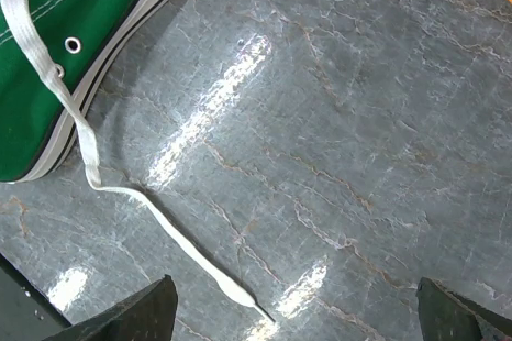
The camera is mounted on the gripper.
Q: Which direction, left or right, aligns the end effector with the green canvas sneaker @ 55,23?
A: left
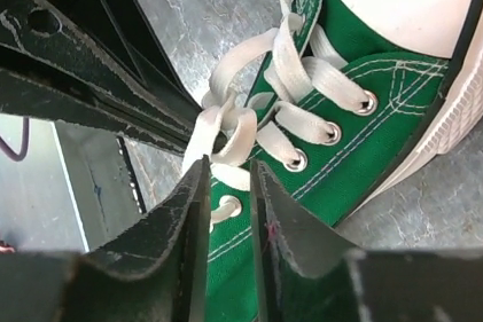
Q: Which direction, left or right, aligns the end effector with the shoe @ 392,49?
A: right
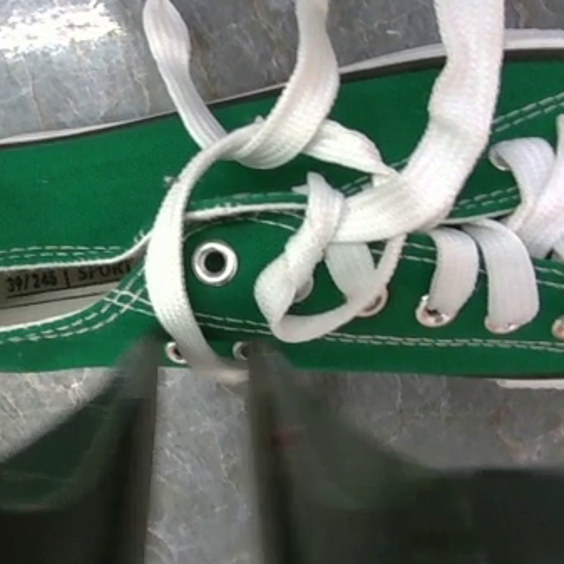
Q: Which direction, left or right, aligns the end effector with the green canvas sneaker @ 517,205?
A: right
